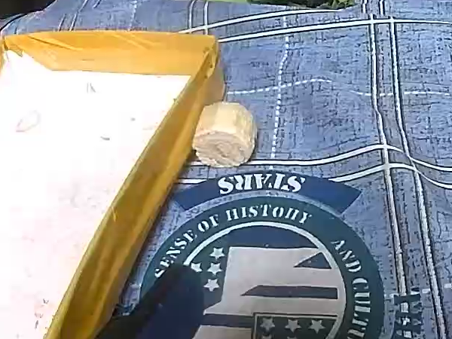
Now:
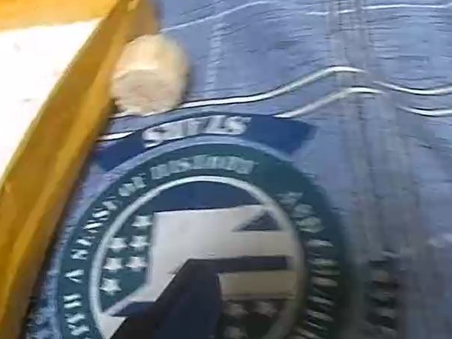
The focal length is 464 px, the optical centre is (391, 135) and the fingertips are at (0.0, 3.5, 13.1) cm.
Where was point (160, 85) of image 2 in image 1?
[235, 146]
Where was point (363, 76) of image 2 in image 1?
[400, 154]
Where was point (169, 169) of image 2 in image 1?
[239, 213]
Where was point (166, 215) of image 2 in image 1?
[238, 249]
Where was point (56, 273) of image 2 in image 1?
[139, 286]
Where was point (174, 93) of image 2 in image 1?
[245, 152]
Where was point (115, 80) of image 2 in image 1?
[196, 137]
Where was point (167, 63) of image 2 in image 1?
[242, 129]
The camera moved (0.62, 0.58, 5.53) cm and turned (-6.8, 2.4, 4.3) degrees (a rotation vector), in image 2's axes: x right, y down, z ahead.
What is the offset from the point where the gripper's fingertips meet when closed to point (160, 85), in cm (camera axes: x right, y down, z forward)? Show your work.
Match in image 1: (235, 146)
Lens distortion: too large to triangulate
Depth by eye ≈ 19.0 cm
Right of the camera ≈ -10.4 cm
Down from the camera ≈ -2.3 cm
Offset = (right, down, depth) - fingertips = (-10.4, -2.3, 19.0) - (0.0, 3.5, 13.1) = (-10.4, -5.8, 5.9) cm
Between the fingers? no
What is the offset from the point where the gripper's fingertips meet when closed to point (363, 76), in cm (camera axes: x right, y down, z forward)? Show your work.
Match in image 1: (400, 154)
Lens distortion: small
Corrected for the turn = (400, 154) rotated by (6.8, -2.4, -4.3) degrees = (380, 99)
Disparity in y = 99 - 76 = 23 px
Pixels from centre = 99 - 135 = -36 px
Depth = (focal length × move down - pixels from centre × move ahead) / disparity = (464 × 0.58 - (-36) × 5.53) / 23 = (269.12 - (-199.08)) / 23 = 468.2 / 23 = 20.4 cm
Right of the camera = (x - centre x) × depth / focal length = (363 - 391) × 20.4 / 464 = -1.2 cm
Down from the camera = (y - centre y) × depth / focal length = (76 - 135) × 20.4 / 464 = -2.6 cm
Offset = (right, down, depth) - fingertips = (-1.2, -2.6, 20.4) - (0.0, 3.5, 13.1) = (-1.2, -6.1, 7.3) cm
Between the fingers? no
